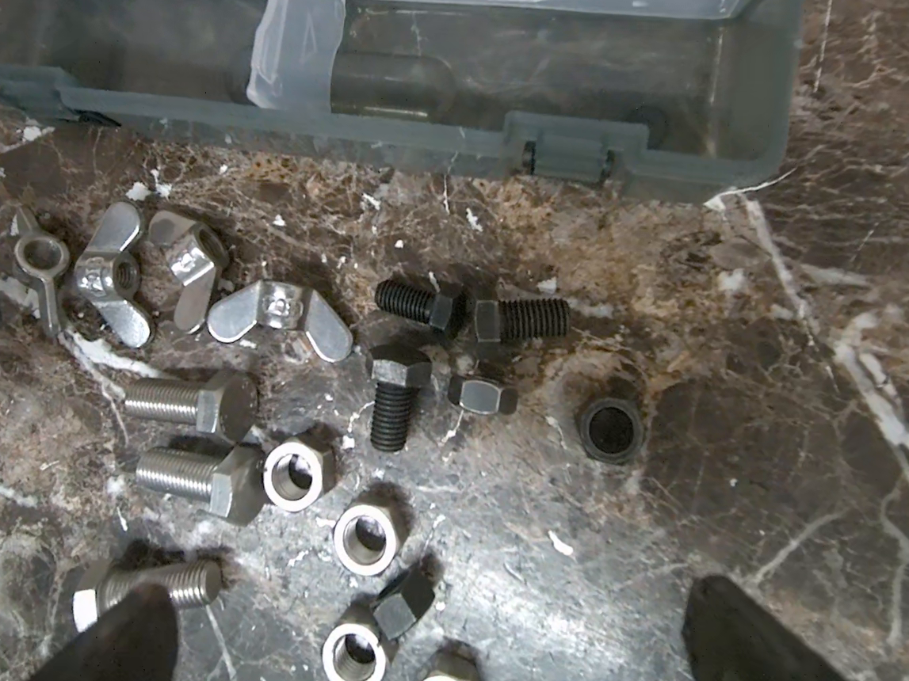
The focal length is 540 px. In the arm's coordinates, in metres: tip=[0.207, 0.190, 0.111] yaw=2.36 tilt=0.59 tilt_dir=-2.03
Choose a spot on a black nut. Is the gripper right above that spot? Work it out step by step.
Black nut: pixel (404, 601)
Spot straight below the gripper: (491, 481)
Offset right in the image ~ -0.028 m
Offset up in the image ~ -0.035 m
Image right, in the arm's axes = (cos(yaw), sin(yaw)) = (cos(2.36), sin(2.36)) = (-0.710, 0.704)
Image up, in the arm's axes = (-sin(yaw), cos(yaw)) = (-0.704, -0.710)
Move = offset right * image right + offset up * image up = -0.028 * (-0.710, 0.704) + (-0.035) * (-0.704, -0.710) = (0.045, 0.005) m
Target = tip + move = (0.207, 0.190) + (0.045, 0.005) = (0.252, 0.195) m
Distance to move = sqrt(0.045**2 + 0.005**2) = 0.045 m
Lined up (within 0.02 m)? 0.045 >= 0.02, so no
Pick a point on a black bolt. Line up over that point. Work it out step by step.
Black bolt: pixel (509, 321)
Spot straight below the gripper: (491, 481)
Offset right in the image ~ 0.008 m
Offset up in the image ~ 0.054 m
Image right, in the arm's axes = (cos(yaw), sin(yaw)) = (cos(2.36), sin(2.36)) = (-0.710, 0.704)
Image up, in the arm's axes = (-sin(yaw), cos(yaw)) = (-0.704, -0.710)
Move = offset right * image right + offset up * image up = 0.008 * (-0.710, 0.704) + 0.054 * (-0.704, -0.710) = (-0.044, -0.033) m
Target = tip + move = (0.207, 0.190) + (-0.044, -0.033) = (0.163, 0.157) m
Distance to move = sqrt((-0.044)**2 + (-0.033)**2) = 0.055 m
Lined up before the move (within 0.02 m)? 0.055 >= 0.02, so no
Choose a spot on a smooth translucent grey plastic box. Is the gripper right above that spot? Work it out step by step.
Smooth translucent grey plastic box: pixel (489, 4)
Spot straight below the gripper: (491, 481)
Offset right in the image ~ 0.000 m
Offset up in the image ~ 0.168 m
Image right, in the arm's axes = (cos(yaw), sin(yaw)) = (cos(2.36), sin(2.36)) = (-0.710, 0.704)
Image up, in the arm's axes = (-sin(yaw), cos(yaw)) = (-0.704, -0.710)
Move = offset right * image right + offset up * image up = 0.000 * (-0.710, 0.704) + 0.168 * (-0.704, -0.710) = (-0.118, -0.119) m
Target = tip + move = (0.207, 0.190) + (-0.118, -0.119) = (0.089, 0.071) m
Distance to move = sqrt((-0.118)**2 + (-0.119)**2) = 0.168 m
Lined up (within 0.02 m)? 0.168 >= 0.02, so no
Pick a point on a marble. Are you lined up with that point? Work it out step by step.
Marble: pixel (901, 337)
Spot straight below the gripper: (491, 481)
Offset right in the image ~ 0.133 m
Offset up in the image ~ 0.049 m
Image right, in the arm's axes = (cos(yaw), sin(yaw)) = (cos(2.36), sin(2.36)) = (-0.710, 0.704)
Image up, in the arm's axes = (-sin(yaw), cos(yaw)) = (-0.704, -0.710)
Move = offset right * image right + offset up * image up = 0.133 * (-0.710, 0.704) + 0.049 * (-0.704, -0.710) = (-0.129, 0.059) m
Target = tip + move = (0.207, 0.190) + (-0.129, 0.059) = (0.078, 0.249) m
Distance to move = sqrt((-0.129)**2 + 0.059**2) = 0.142 m
Lined up (within 0.02 m)? 0.142 >= 0.02, so no
